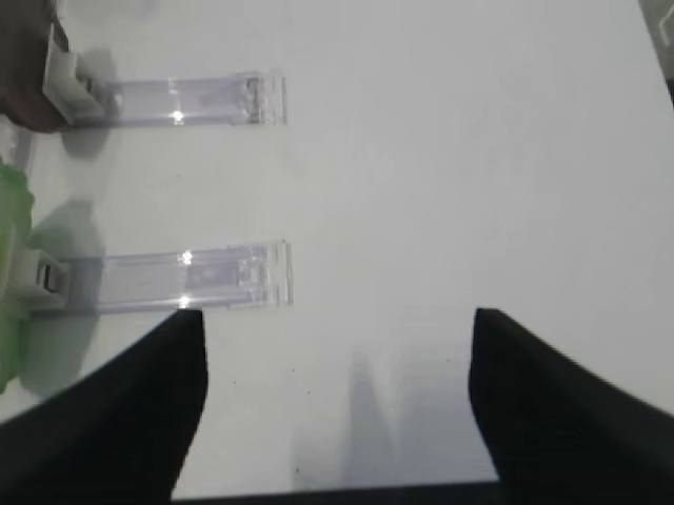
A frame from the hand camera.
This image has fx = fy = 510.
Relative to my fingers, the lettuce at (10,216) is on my left.
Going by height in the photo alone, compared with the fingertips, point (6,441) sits lower.
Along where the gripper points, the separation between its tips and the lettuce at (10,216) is 15 centimetres.
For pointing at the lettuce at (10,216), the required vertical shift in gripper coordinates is down.
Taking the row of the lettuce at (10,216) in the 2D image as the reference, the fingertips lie below it.
